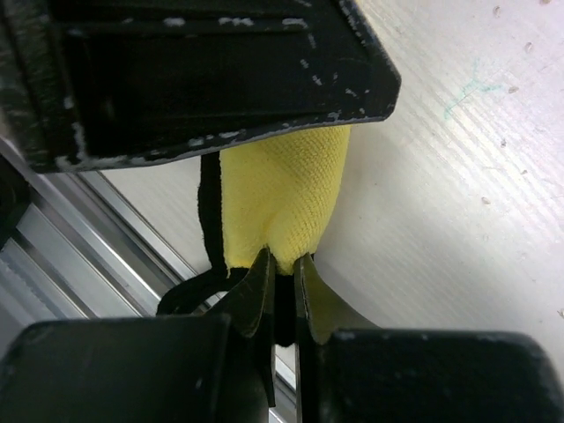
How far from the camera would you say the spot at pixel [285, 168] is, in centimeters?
Around 12.4 cm.
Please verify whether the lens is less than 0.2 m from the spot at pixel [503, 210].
Yes
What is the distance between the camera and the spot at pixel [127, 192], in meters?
Roughly 0.184 m from the viewpoint.
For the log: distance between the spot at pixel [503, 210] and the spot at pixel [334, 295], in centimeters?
approx 9.2 cm
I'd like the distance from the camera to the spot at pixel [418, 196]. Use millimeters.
It's about 148 mm away.
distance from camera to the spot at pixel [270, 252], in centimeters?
Roughly 13.6 cm.
